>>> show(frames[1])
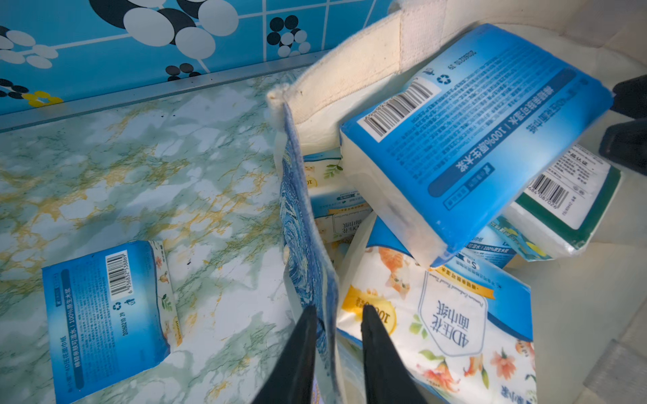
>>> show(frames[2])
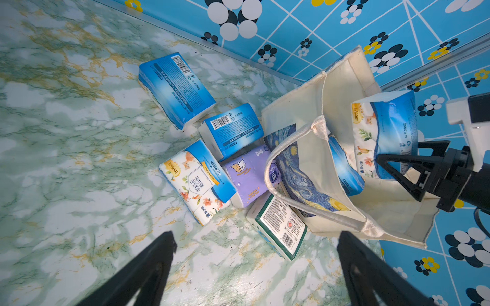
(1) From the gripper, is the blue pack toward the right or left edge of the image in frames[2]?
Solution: Left.
